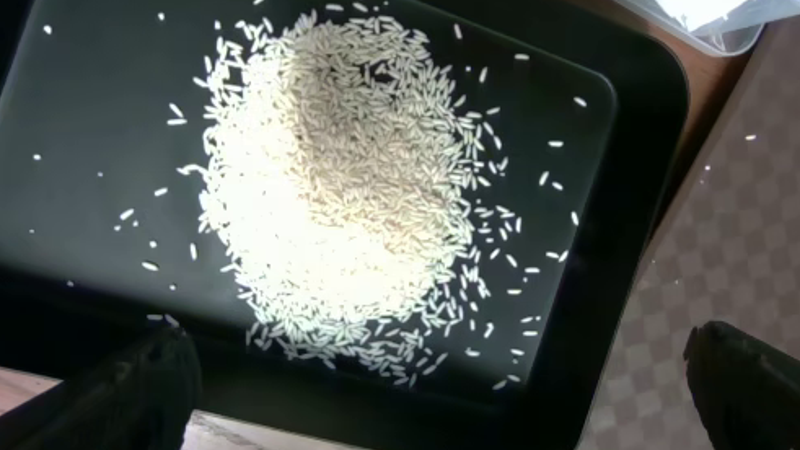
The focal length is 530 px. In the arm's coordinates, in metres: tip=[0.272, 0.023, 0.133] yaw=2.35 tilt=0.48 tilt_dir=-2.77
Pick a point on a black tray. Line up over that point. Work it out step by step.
Black tray: pixel (2, 317)
Where the gripper would land: (372, 236)
Error right in the image ≈ -0.141 m
Error up in the image ≈ -0.028 m
Image right, in the arm's axes = (cos(yaw), sin(yaw)) = (cos(2.35), sin(2.35)) = (-0.703, 0.711)
Image up, in the arm's axes = (-sin(yaw), cos(yaw)) = (-0.711, -0.703)
Move = error right * image right + error up * image up = -0.141 * (-0.703, 0.711) + (-0.028) * (-0.711, -0.703) = (0.119, -0.081) m
Target = tip + move = (0.272, 0.023) + (0.119, -0.081) = (0.391, -0.058) m
Length of the move = sqrt(0.119^2 + (-0.081)^2) = 0.144 m
Lined up to begin with (within 0.02 m)? 0.144 >= 0.02, so no
